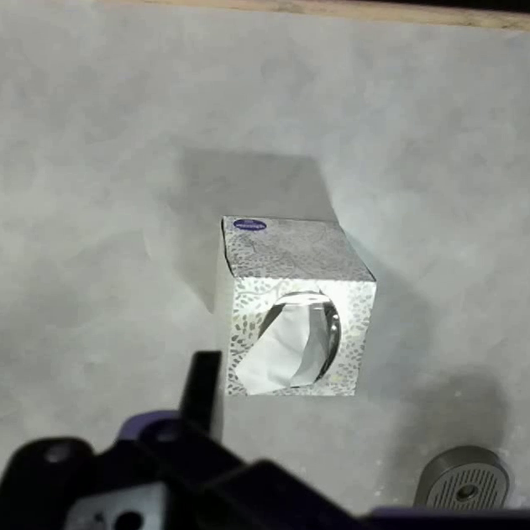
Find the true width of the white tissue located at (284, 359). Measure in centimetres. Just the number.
8

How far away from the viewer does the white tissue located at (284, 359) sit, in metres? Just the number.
0.47

